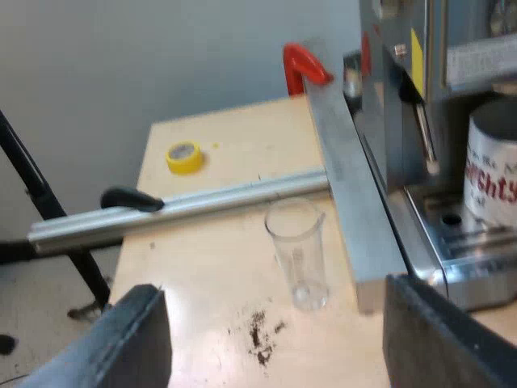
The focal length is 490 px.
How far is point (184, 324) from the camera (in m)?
0.54
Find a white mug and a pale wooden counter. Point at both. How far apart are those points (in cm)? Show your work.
White mug: pixel (494, 174), depth ~ 44.3 cm
Pale wooden counter: pixel (235, 137), depth ~ 80.2 cm
Gap across the image ~ 26.8 cm
Depth gap = 80.2 - 44.3 = 35.9 cm
Total distance = sqrt(gap across the image**2 + depth gap**2) = sqrt(26.8**2 + 35.9**2) = 44.8 cm
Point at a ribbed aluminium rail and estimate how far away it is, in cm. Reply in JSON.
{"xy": [186, 207], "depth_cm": 64.5}
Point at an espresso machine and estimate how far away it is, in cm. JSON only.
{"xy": [388, 98], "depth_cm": 48.0}
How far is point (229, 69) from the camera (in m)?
0.95
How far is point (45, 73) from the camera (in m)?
1.02
